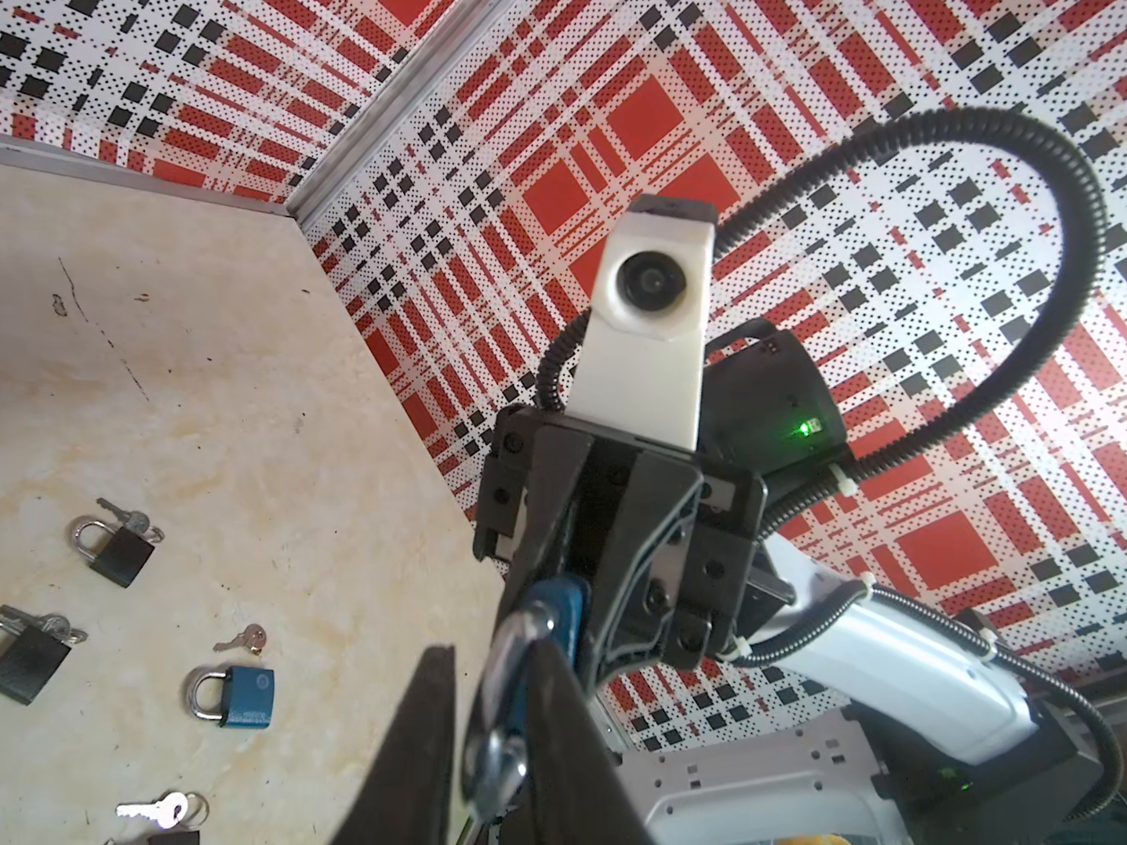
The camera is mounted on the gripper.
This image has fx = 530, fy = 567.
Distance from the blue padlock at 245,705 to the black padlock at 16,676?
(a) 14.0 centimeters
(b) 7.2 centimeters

a

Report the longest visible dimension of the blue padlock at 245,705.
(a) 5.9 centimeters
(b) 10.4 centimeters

a

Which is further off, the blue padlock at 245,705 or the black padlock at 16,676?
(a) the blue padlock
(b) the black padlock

a

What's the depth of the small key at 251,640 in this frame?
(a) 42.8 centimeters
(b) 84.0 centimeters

a

